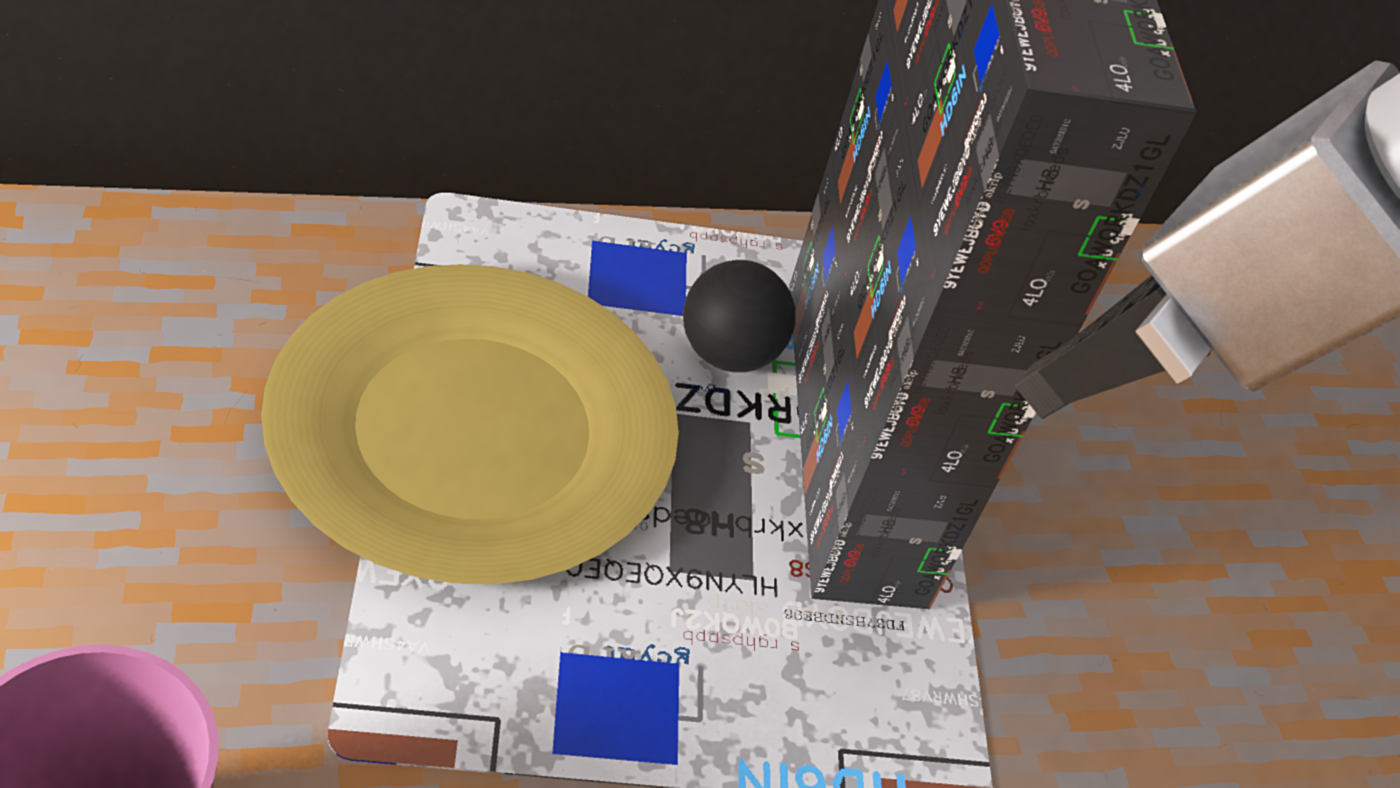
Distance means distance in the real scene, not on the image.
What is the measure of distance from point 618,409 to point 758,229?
0.171m

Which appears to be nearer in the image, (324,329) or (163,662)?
(163,662)

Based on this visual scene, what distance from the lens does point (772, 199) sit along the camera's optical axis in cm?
119.8

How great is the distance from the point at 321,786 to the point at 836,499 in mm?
244

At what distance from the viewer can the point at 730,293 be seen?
2.399 ft

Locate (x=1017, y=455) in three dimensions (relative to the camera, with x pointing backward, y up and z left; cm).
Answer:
(-77.0, -3.1, -16.2)

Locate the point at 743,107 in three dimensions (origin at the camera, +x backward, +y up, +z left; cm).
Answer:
(-112.1, 21.3, -3.2)

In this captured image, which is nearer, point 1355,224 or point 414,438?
point 1355,224

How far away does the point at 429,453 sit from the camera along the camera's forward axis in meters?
0.699

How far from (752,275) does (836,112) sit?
1.431ft

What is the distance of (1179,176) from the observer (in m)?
1.242

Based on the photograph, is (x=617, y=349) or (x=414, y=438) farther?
(x=617, y=349)

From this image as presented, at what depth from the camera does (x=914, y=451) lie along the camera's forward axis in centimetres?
60.6

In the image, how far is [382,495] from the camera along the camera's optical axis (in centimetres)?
67.6

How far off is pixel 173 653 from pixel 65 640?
1.69 inches

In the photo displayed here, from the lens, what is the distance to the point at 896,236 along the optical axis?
606mm

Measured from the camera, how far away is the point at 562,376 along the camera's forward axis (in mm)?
743

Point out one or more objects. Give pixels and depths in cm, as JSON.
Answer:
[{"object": "plate", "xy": [469, 424], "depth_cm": 71.4}, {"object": "ball", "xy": [739, 316], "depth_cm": 72.9}]
